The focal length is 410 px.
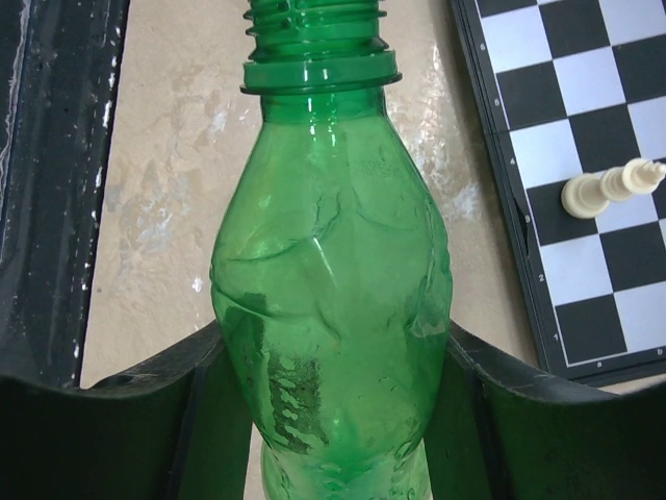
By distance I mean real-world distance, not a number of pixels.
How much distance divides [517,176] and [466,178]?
32 millimetres

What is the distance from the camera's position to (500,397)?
0.065 m

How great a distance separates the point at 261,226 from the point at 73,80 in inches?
10.92

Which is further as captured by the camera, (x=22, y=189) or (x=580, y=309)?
(x=22, y=189)

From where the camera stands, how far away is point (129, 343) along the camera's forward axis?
0.267m

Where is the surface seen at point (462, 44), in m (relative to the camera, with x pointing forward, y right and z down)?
(0.247, 0.074, -0.129)

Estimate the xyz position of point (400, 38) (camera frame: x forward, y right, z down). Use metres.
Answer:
(0.269, 0.039, -0.145)

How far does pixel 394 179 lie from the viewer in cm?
8.3

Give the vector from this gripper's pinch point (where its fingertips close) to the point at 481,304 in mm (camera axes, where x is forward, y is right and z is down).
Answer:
(110, 90, 13)

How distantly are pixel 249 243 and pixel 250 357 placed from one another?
25 millimetres

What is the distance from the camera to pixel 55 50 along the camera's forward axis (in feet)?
0.900

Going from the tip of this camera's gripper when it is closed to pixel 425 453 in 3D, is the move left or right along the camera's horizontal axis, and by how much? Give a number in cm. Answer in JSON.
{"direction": "right", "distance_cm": 2.6}

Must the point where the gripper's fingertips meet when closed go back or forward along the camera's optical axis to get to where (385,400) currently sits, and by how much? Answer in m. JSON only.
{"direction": "back", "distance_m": 0.060}

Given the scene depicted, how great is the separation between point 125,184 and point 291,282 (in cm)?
24.1

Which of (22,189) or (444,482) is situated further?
(22,189)

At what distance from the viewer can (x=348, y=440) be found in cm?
9.1

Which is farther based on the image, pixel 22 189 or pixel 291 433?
pixel 22 189

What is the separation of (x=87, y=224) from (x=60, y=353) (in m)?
0.086

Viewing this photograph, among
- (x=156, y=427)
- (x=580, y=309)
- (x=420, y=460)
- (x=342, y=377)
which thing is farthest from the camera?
(x=580, y=309)

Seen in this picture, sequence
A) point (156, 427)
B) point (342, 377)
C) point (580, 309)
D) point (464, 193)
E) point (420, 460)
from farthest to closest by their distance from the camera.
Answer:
1. point (464, 193)
2. point (580, 309)
3. point (420, 460)
4. point (342, 377)
5. point (156, 427)

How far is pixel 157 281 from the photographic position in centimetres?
26.8

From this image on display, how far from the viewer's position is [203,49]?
275mm

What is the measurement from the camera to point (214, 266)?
91mm

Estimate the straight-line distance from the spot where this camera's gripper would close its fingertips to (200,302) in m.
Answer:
0.149

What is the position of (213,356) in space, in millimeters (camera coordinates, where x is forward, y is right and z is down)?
(91, -28, 22)

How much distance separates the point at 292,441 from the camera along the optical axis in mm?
92

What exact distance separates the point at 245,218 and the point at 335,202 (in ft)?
0.064
